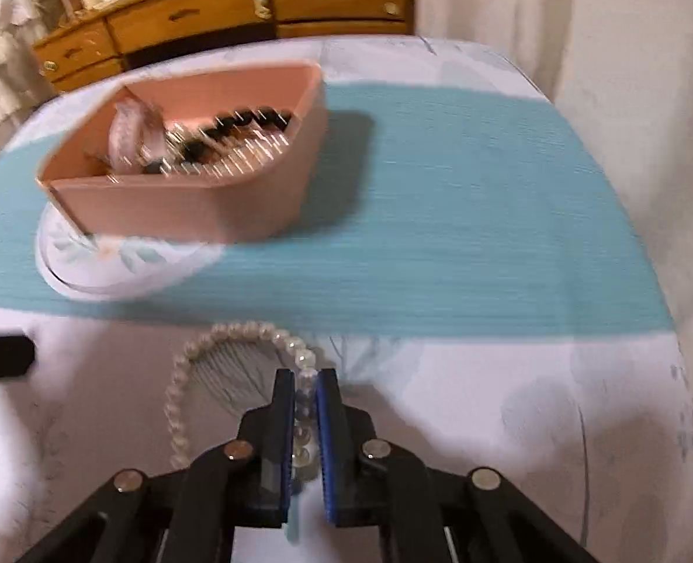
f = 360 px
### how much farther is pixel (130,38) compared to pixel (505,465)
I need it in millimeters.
595 mm behind.

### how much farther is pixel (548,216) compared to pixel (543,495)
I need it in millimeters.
78 mm behind.

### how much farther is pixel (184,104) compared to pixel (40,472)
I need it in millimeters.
130 mm behind.

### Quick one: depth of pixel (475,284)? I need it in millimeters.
I'd say 161 mm.

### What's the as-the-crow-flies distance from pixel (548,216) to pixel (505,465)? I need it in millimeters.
Looks like 141 mm.

